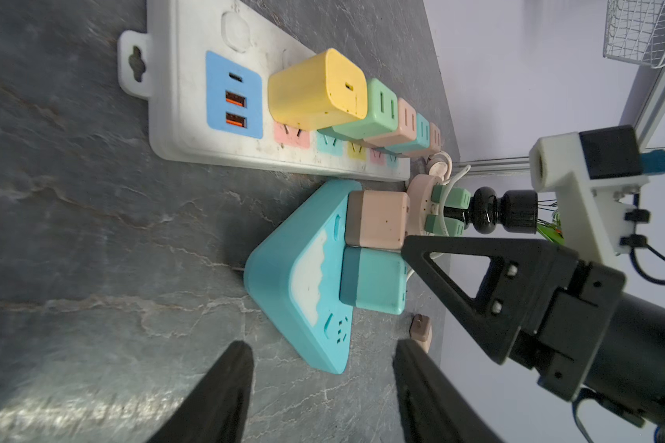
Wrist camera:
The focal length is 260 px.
### Could you check whether the gripper is right or left of the teal plug located at (373, 280) in this image?
left

### The pink plug located at (377, 218) right of hand? True or false?
true

### Suppose the gripper extends 0.2 m forward. Do the fingertips end up beyond the point level with the pink plug located at (377, 218)? True or false?
true

